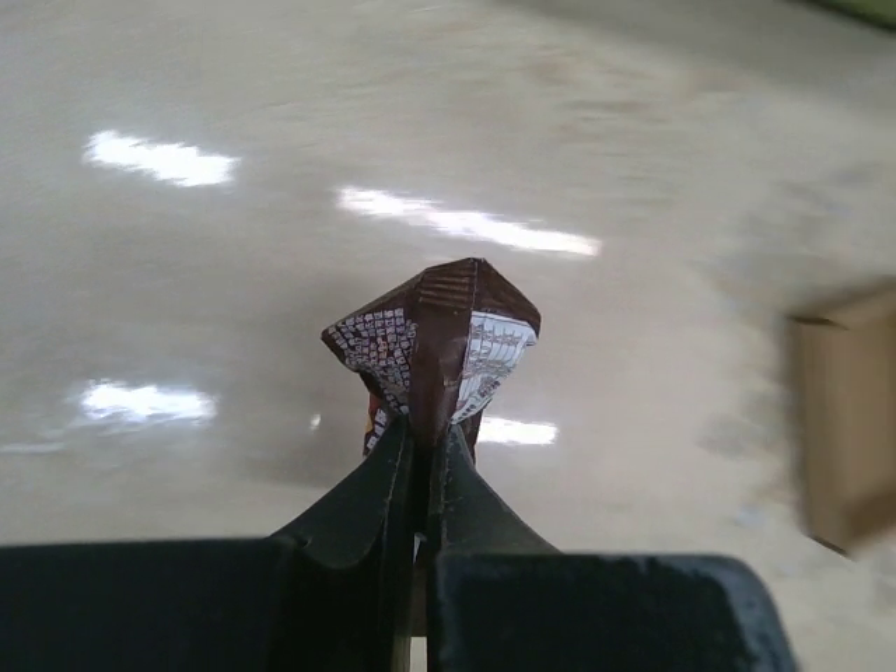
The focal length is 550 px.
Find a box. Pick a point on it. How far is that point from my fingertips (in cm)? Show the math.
Where the fingertips would meet: pixel (426, 430), depth ≈ 14.8 cm
Box: pixel (844, 336), depth ≈ 30.8 cm
Forward = object depth − fingertip depth = 30.8 − 14.8 = 16.0 cm
Right of the fingertips ≈ 22.9 cm
Down from the fingertips ≈ -2.7 cm
Straight-line distance = √(forward² + right² + down²) = √(16.0² + 22.9² + (-2.7)²) = 28.1 cm
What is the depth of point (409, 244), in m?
0.224
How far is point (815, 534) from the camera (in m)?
0.319
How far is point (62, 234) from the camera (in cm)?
18.6
